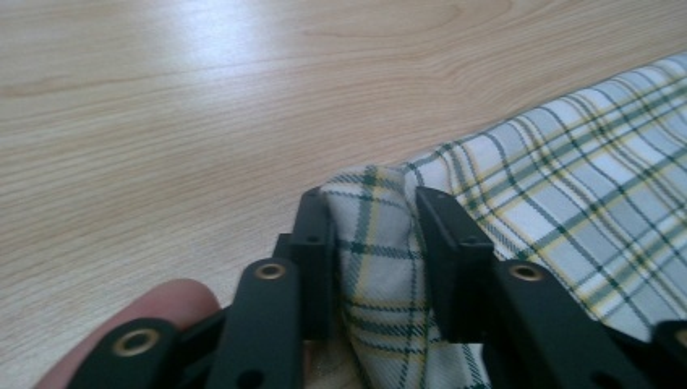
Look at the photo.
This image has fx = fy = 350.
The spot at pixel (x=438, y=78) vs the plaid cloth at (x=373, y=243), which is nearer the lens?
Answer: The plaid cloth at (x=373, y=243).
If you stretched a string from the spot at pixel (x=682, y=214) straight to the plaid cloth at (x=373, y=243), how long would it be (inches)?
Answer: 5.6 in.
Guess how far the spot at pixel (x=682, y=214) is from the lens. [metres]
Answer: 0.140 m.
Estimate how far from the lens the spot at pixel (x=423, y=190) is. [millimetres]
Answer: 98 mm.
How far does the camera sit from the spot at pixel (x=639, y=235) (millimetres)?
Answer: 130 mm.
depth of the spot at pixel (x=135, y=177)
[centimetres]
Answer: 11.4 cm.
